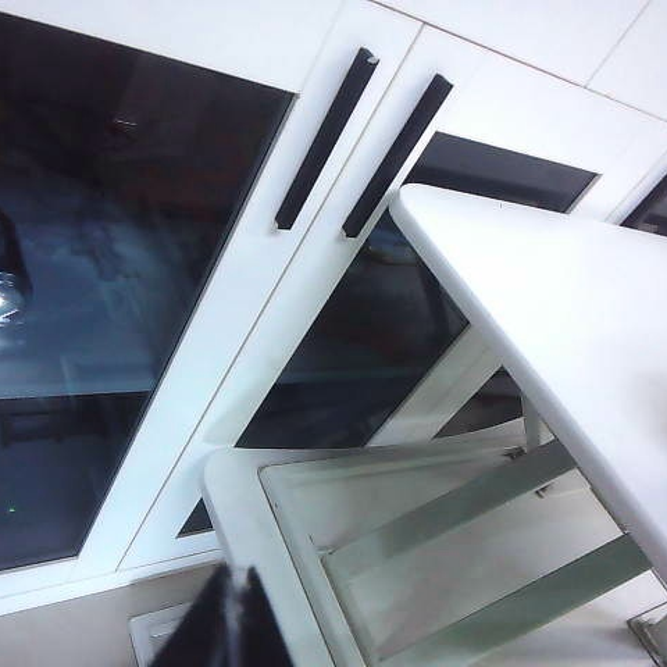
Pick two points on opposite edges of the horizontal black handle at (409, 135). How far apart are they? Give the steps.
Physical size ≈ 14.7 cm
Edge pixels: (346, 234), (445, 79)
Size in the image = √((445 - 346)² + (234 - 79)²) = 184 px
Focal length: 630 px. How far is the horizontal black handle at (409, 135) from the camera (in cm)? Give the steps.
Distance from the camera = focal length × physical size / size in the image = 630 × 14.7 / 184 = 50.3 cm
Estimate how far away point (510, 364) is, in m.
0.407
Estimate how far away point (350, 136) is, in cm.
48.8
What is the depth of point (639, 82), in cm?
57.1
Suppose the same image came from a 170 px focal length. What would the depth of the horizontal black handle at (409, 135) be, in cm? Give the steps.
Distance from the camera = focal length × physical size / size in the image = 170 × 14.7 / 184 = 13.6 cm
